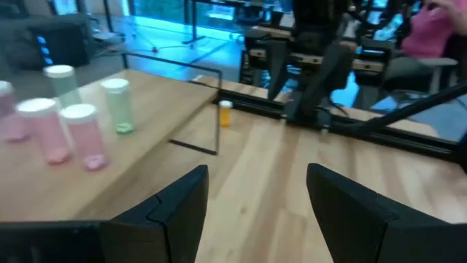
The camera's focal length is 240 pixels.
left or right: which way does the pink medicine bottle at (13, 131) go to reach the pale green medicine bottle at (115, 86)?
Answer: right
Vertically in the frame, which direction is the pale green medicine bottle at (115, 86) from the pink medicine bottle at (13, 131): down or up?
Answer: up
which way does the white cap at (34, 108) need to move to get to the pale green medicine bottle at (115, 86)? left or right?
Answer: right
